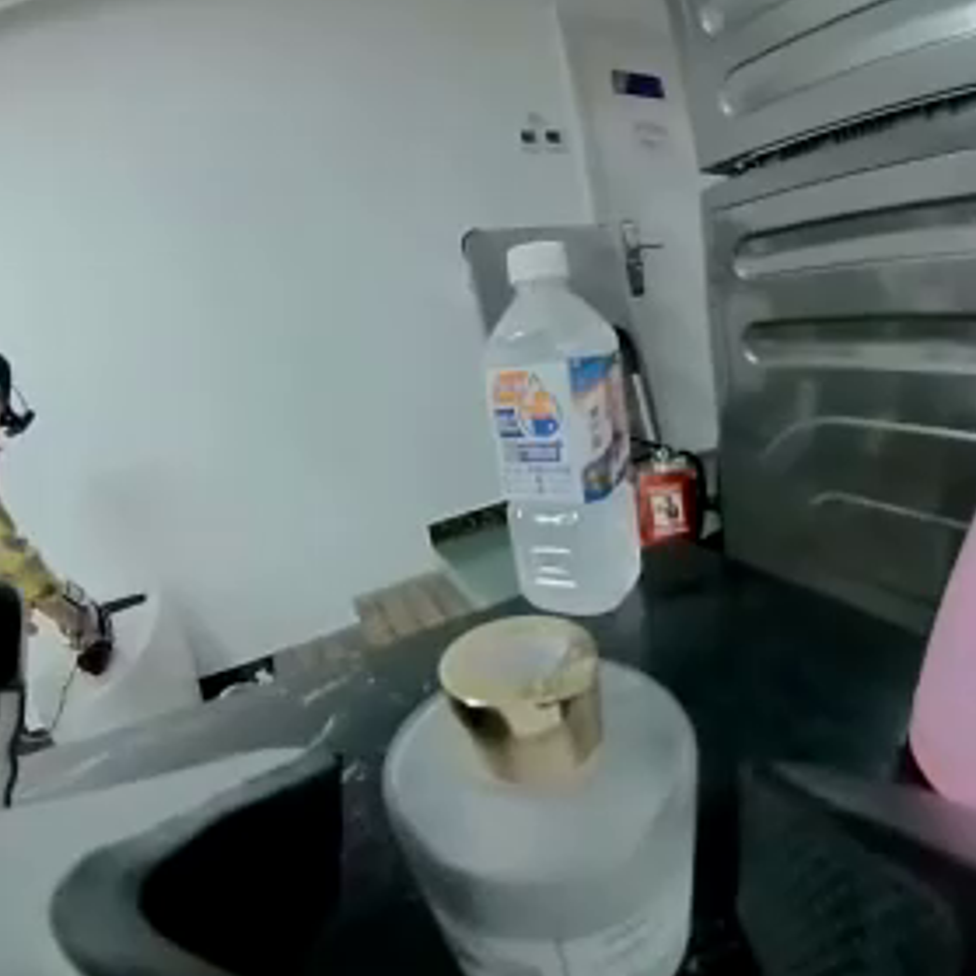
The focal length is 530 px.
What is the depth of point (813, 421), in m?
0.532
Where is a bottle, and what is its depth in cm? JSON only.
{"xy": [554, 358], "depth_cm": 25.6}
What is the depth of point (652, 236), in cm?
223.3
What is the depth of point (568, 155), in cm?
199.6
